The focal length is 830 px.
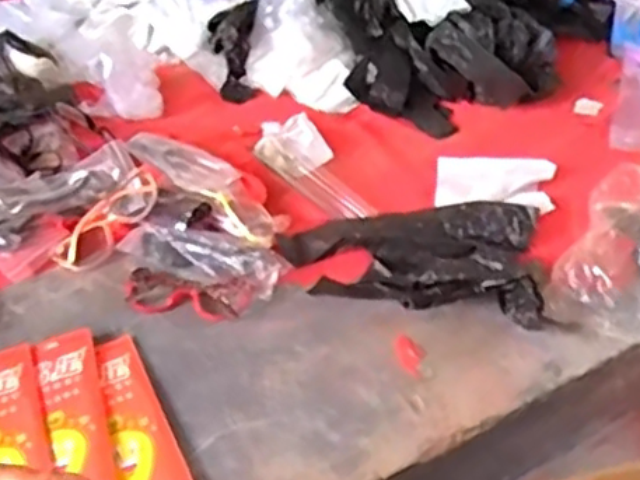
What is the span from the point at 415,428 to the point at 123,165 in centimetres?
43.6

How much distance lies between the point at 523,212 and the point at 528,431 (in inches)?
10.12

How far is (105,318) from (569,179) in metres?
0.594

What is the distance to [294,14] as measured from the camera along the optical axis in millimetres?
1167

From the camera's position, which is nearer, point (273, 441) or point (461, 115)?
point (273, 441)

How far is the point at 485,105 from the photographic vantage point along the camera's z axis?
1.149 metres

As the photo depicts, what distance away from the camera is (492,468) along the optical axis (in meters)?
0.892

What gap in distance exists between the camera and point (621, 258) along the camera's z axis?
94.1cm

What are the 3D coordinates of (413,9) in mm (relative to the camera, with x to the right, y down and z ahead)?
(135, -332, 1187)

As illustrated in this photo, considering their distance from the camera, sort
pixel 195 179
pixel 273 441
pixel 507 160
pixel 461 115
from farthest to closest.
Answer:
pixel 461 115 > pixel 507 160 > pixel 195 179 > pixel 273 441

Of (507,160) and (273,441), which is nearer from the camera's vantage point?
(273,441)

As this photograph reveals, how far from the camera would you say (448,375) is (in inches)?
33.04

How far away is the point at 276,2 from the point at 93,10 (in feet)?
0.891

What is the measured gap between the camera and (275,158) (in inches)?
42.22

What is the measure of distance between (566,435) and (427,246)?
265 mm

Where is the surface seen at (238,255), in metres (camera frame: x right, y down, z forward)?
(-0.088, 0.017, 0.911)

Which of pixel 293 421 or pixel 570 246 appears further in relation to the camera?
pixel 570 246

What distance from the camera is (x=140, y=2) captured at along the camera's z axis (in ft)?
4.044

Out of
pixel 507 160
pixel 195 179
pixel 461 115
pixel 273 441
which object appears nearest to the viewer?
pixel 273 441

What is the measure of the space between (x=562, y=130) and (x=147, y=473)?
2.335 feet

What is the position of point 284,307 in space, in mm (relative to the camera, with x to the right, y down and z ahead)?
(-37, 71, 886)

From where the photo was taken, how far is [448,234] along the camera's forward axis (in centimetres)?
94.3

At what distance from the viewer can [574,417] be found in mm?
910
